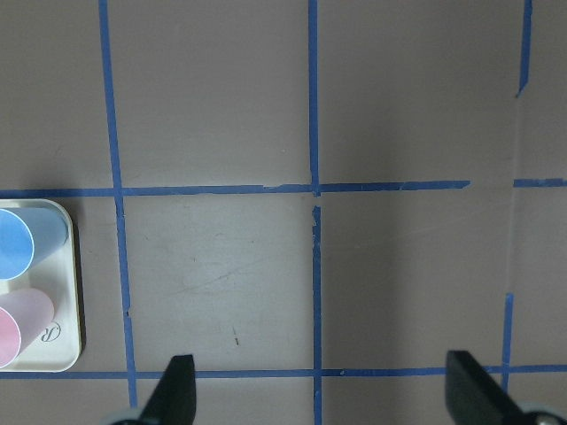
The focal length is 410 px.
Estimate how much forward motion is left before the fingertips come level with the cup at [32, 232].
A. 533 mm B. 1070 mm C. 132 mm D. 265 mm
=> D.
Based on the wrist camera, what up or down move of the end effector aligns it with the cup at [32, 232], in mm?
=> up: 8 mm
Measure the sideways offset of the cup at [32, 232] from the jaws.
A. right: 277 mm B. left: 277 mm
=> B.
